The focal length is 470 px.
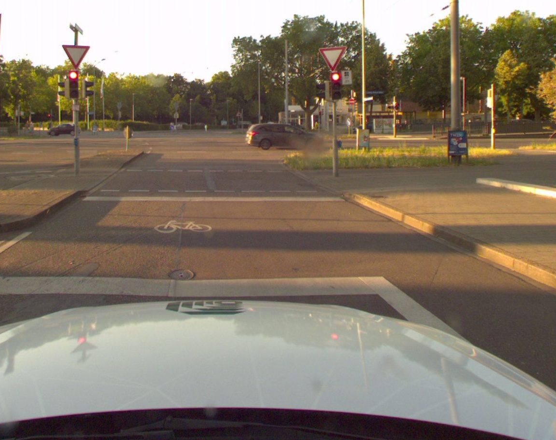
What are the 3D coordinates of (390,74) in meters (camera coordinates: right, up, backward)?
(13.45, 17.62, -58.27)

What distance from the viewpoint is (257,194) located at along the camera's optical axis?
10852 millimetres

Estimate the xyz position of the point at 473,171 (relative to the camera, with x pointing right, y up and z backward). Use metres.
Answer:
(5.89, 1.60, -15.72)

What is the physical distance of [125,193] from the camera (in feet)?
34.8

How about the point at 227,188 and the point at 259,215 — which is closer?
the point at 259,215

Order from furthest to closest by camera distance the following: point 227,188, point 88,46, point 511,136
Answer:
1. point 511,136
2. point 88,46
3. point 227,188

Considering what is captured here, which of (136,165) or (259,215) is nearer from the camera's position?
(259,215)

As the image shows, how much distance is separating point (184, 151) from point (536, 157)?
15621 mm

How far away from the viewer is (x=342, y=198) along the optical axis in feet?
35.2

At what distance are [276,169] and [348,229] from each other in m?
9.56

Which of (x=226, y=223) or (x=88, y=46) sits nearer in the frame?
(x=226, y=223)

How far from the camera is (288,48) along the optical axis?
6136cm

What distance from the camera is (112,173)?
46.2ft

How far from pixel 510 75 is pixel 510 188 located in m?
44.9

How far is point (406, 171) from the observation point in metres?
15.8

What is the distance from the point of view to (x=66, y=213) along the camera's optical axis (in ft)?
26.5

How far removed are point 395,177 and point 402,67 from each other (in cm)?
6172

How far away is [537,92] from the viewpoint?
11.1 m

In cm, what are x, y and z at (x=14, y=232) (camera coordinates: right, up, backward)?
(-386, -23, -647)

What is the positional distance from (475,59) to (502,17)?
935 cm

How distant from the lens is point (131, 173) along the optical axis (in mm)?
14056

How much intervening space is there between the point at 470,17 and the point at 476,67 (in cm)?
1368

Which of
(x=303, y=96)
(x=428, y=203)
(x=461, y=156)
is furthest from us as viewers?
(x=303, y=96)
